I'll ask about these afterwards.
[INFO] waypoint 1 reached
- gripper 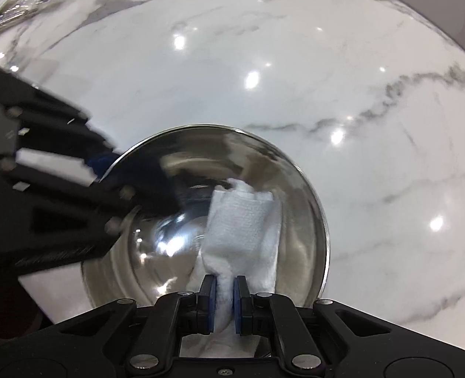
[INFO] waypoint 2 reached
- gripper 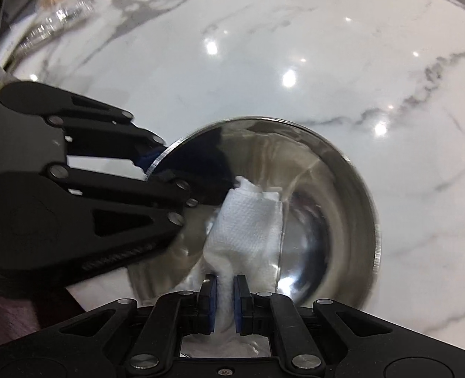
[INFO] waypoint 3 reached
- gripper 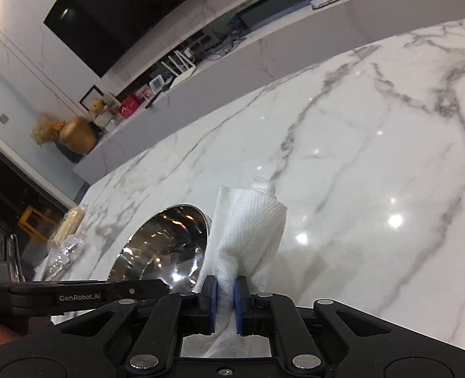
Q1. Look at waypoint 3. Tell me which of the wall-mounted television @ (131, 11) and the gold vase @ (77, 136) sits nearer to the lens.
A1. wall-mounted television

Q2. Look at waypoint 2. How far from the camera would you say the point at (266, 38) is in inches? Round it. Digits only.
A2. 11

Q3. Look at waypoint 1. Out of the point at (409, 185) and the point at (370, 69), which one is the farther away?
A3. point at (370, 69)

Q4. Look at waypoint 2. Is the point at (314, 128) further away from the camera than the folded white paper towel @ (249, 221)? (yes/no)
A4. yes

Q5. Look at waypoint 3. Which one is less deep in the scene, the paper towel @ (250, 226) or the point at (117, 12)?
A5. paper towel @ (250, 226)

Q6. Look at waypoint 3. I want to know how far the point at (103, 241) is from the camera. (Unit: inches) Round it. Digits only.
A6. 19

